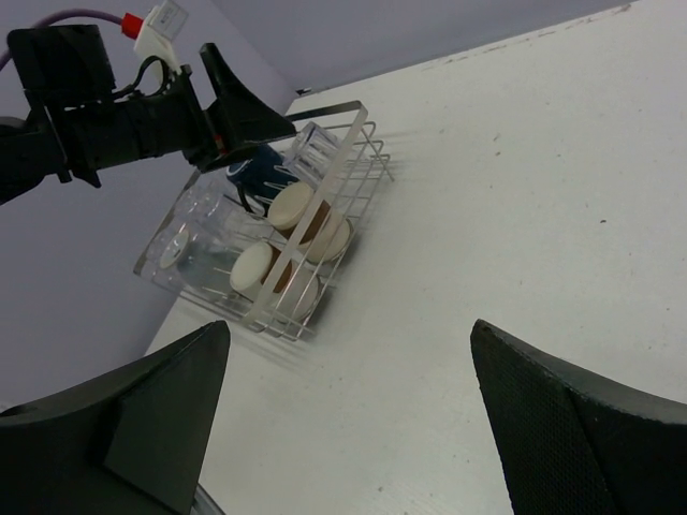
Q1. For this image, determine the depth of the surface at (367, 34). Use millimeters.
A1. Roughly 739 mm from the viewpoint.

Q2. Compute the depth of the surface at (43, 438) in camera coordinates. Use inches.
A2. The camera is 2.5 in from the surface at (43, 438).

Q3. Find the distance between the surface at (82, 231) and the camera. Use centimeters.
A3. I'd estimate 72.5 cm.

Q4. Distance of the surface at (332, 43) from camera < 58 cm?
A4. No

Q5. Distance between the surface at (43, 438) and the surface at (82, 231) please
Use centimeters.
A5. Estimated: 78.9 cm.

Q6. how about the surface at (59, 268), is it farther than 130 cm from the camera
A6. No

